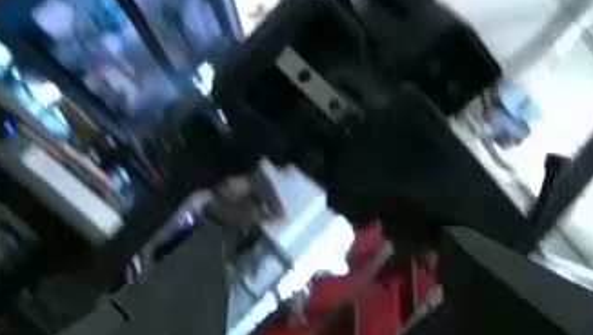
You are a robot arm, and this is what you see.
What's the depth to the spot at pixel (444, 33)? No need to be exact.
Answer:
It's about 0.29 m away.
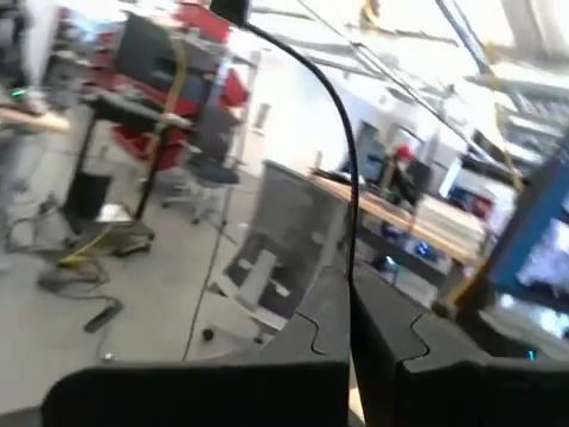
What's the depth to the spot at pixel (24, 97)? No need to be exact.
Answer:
It's about 2.38 m away.
